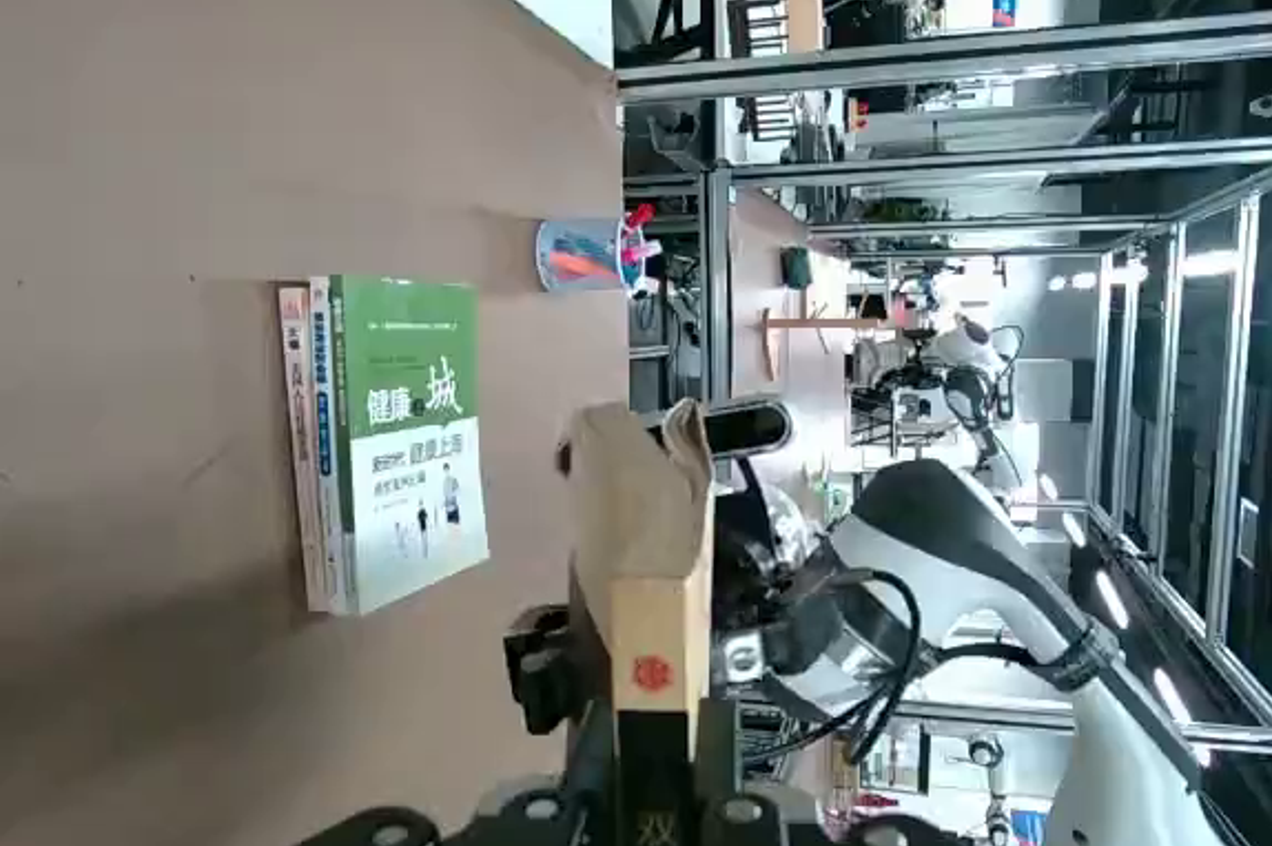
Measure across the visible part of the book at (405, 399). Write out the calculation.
Real size ≈ 23.6 cm
Edge pixels: (399, 281), (415, 591)
Size in the image = sqrt((415 - 399)^2 + (591 - 281)^2) = 310 px
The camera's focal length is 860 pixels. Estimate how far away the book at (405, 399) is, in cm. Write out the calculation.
Distance from the camera = focal length * real size / size in the image = 860 * 23.6 / 310 = 65.5 cm
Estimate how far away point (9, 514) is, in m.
0.413
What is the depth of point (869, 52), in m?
1.077
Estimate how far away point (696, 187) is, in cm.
186.4
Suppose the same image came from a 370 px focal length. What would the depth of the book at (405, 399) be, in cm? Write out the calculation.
Distance from the camera = focal length * real size / size in the image = 370 * 23.6 / 310 = 28.2 cm
